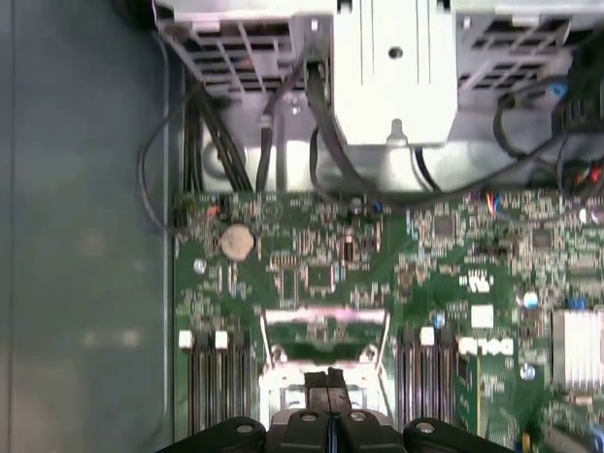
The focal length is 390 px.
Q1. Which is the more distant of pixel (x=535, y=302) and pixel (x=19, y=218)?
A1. pixel (x=535, y=302)

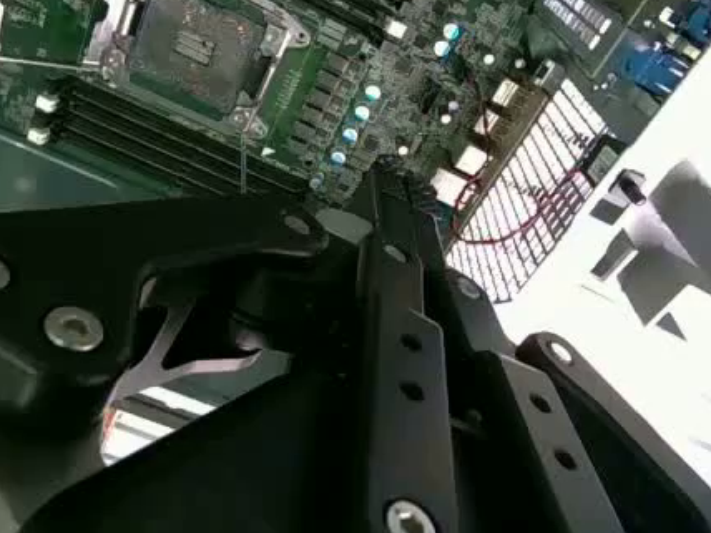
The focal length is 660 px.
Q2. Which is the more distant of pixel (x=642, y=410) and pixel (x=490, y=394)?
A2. pixel (x=642, y=410)

